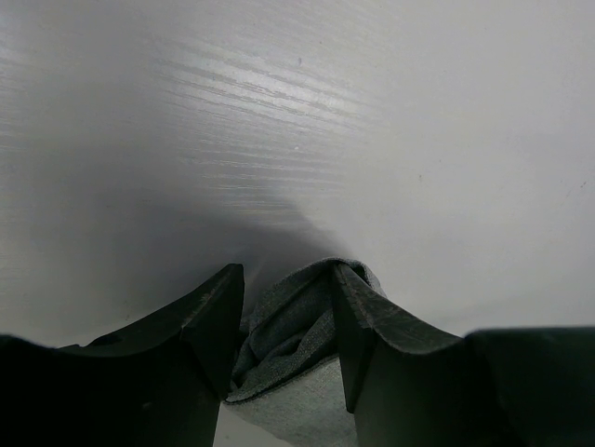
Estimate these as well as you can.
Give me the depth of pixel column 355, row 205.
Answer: 16.5 centimeters
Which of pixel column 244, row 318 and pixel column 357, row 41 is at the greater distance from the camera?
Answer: Pixel column 244, row 318
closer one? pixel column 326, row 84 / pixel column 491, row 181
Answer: Pixel column 326, row 84
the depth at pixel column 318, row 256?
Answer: 16.7 centimeters
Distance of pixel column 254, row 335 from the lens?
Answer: 15.5 centimeters
